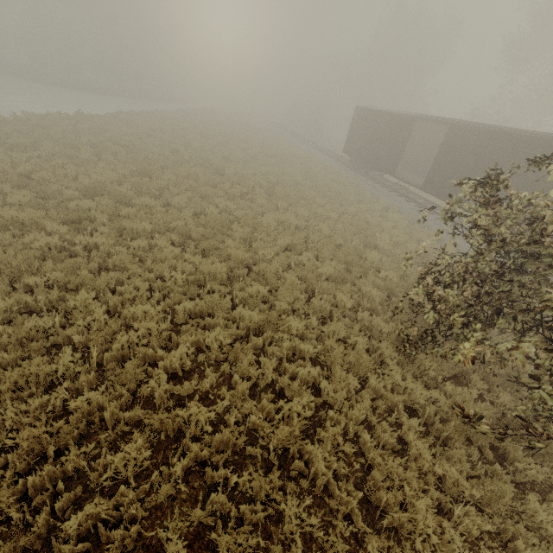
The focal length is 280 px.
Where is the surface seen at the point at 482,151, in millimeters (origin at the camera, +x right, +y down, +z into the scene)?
(9934, -6018, 13328)

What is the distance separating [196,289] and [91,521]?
481cm

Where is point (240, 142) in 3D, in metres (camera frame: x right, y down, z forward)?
(-3.67, -13.76, 28.31)

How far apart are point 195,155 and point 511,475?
21.9 meters

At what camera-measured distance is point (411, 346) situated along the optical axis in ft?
22.0

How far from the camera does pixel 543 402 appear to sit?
4211mm

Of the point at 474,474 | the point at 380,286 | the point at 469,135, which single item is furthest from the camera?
the point at 469,135

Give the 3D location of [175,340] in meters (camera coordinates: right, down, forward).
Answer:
(-2.09, 1.34, 5.73)

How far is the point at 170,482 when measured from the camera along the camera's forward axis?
3.95 metres

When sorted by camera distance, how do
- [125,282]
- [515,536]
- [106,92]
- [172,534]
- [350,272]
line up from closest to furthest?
[172,534] < [515,536] < [125,282] < [350,272] < [106,92]

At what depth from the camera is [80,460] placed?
11.8 ft

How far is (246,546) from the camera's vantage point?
10.7 feet

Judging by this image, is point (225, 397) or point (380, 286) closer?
point (225, 397)

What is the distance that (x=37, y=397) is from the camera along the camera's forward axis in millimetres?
4398

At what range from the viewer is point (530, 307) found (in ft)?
17.1

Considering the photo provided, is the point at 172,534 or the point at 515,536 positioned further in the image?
the point at 515,536

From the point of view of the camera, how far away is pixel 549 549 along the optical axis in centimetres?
384

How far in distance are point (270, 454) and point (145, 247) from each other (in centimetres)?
682

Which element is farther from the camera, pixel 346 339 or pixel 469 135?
pixel 469 135

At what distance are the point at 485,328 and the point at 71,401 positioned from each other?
25.5 feet
